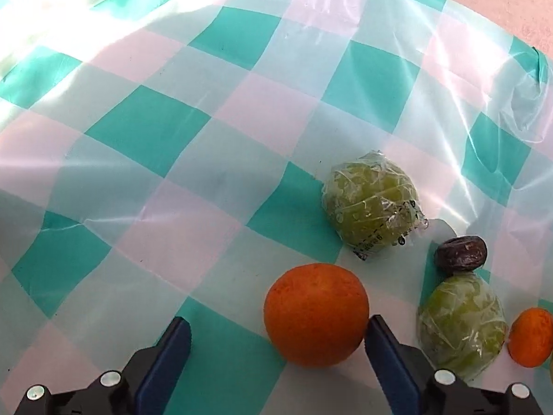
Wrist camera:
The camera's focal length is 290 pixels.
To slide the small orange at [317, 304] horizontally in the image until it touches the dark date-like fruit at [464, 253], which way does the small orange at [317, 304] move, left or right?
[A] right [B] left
A
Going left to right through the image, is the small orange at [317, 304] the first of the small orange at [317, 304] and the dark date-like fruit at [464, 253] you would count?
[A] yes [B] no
A
